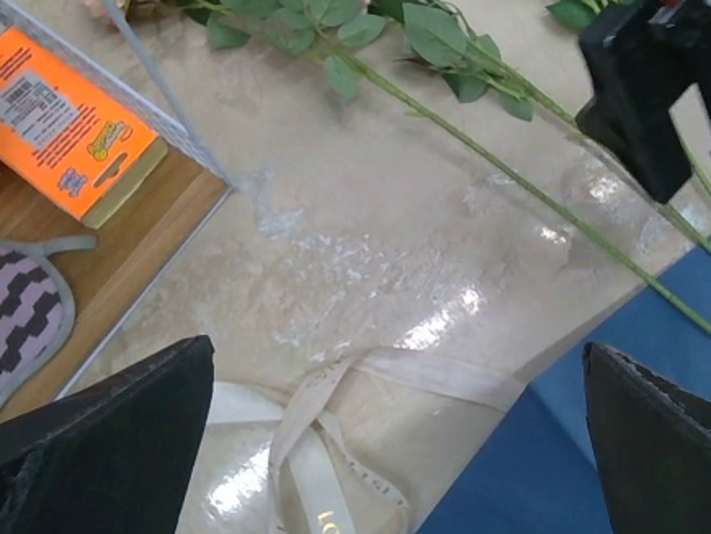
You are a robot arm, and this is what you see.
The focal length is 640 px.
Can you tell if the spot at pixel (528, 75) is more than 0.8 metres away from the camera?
No
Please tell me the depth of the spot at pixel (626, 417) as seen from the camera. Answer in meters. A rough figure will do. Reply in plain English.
About 0.11 metres.
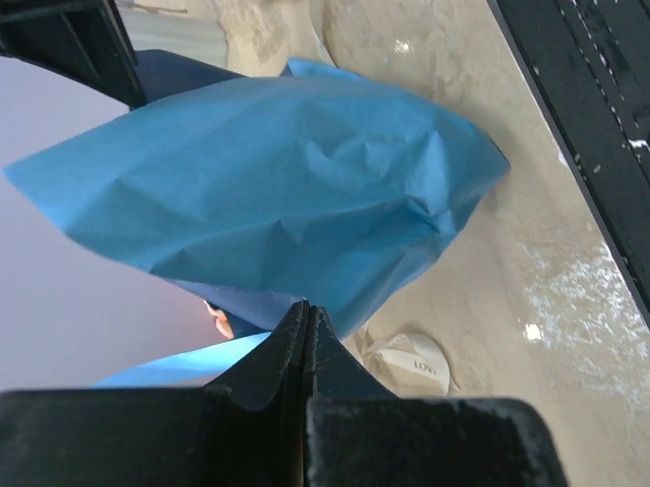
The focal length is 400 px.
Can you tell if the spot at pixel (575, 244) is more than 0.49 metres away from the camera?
No
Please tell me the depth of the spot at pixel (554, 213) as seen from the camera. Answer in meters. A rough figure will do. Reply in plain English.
About 0.33 metres.
